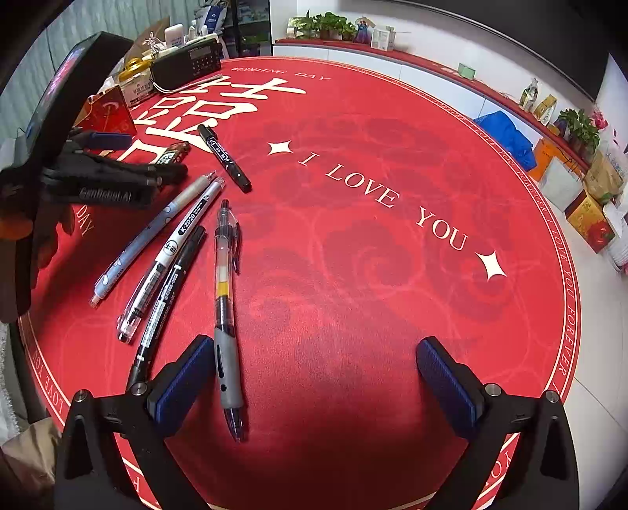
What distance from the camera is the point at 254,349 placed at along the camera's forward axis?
4.43 inches

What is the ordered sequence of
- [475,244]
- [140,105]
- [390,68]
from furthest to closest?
[390,68] → [140,105] → [475,244]

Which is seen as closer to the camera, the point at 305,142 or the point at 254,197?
the point at 254,197

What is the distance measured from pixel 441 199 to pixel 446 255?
54 mm

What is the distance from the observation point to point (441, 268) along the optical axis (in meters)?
0.136

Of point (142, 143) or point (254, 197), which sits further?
point (142, 143)

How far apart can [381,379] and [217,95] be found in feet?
1.339

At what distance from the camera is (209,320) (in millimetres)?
119

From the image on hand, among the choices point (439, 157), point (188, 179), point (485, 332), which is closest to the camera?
point (485, 332)

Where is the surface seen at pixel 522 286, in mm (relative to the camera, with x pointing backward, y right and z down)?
(-130, 152, 13)

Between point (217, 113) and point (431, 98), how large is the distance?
1.069 ft

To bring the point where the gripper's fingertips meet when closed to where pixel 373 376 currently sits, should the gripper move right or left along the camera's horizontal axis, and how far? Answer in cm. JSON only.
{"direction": "right", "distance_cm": 2.7}

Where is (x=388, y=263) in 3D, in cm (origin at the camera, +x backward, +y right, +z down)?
(-13.7, 4.2, -0.3)

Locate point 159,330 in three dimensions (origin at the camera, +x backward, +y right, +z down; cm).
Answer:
(-11.0, -8.6, 3.4)

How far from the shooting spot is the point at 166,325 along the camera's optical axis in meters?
0.116

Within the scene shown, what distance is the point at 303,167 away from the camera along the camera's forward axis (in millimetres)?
178

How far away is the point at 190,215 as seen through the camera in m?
0.143

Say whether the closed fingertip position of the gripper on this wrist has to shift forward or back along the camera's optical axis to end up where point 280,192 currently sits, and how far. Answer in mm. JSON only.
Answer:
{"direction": "forward", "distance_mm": 35}

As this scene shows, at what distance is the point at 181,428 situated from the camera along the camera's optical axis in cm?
8.9

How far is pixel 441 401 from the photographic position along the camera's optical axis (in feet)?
0.257

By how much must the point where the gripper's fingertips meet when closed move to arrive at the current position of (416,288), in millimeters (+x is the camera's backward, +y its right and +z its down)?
(0, 56, -25)

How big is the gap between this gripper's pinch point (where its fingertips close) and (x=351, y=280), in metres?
0.035

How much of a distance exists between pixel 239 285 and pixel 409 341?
96mm

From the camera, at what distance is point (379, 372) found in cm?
10.8

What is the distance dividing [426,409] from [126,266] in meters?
0.201

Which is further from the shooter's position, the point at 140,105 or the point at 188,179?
the point at 140,105

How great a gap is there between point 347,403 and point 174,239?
13.6 centimetres
